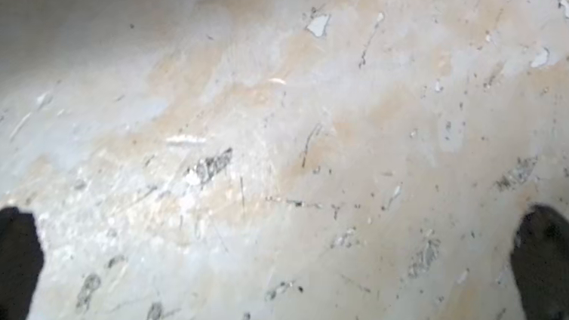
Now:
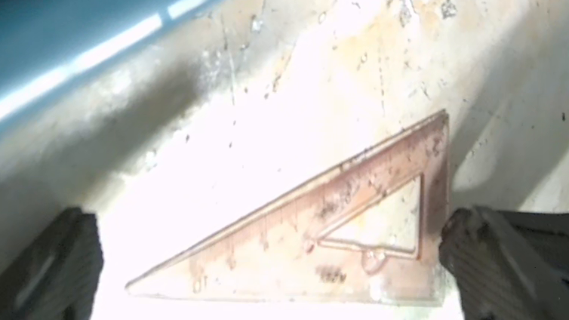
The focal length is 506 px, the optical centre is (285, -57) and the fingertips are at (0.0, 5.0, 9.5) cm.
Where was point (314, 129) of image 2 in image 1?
[507, 121]
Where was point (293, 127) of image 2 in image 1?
[495, 112]
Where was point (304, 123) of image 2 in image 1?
[502, 113]
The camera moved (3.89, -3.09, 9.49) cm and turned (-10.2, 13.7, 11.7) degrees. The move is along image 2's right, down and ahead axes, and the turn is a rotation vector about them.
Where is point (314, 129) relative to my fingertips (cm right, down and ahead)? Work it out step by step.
Same point in image 1: (507, 121)
Lens distortion: small
With the camera's turn undone = (507, 121) rotated by (10.2, -13.7, -11.7) degrees = (388, -15)
Parallax in y = -15 - 129 = -144 px
Pixels from centre = -15 - (-57) = 42 px
Depth = (focal length * move down - pixels from centre * move ahead) / parallax = (506 * (-3.09) - 42 * 9.49) / (-144) = (-1563.54 - 398.58) / (-144) = -1962.12 / (-144) = 13.6 cm
Right of the camera ~ 0.8 cm
Down from the camera ~ 4.7 cm
Offset = (right, down, depth) - fingertips = (0.8, 4.7, 13.6) - (0.0, 5.0, 9.5) = (0.8, -0.3, 4.1) cm
Between the fingers? no
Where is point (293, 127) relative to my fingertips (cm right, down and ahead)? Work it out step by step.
Same point in image 1: (495, 112)
Lens distortion: small
With the camera's turn undone = (495, 112) rotated by (10.2, -13.7, -11.7) degrees = (377, -21)
Parallax in y = -21 - 127 = -148 px
Pixels from centre = -21 - (-57) = 36 px
Depth = (focal length * move down - pixels from centre * move ahead) / parallax = (506 * (-3.09) - 36 * 9.49) / (-148) = (-1563.54 - 341.64) / (-148) = -1905.18 / (-148) = 12.9 cm
Right of the camera ~ 0.2 cm
Down from the camera ~ 4.4 cm
Offset = (right, down, depth) - fingertips = (0.2, 4.4, 12.9) - (0.0, 5.0, 9.5) = (0.2, -0.6, 3.4) cm
Between the fingers? no
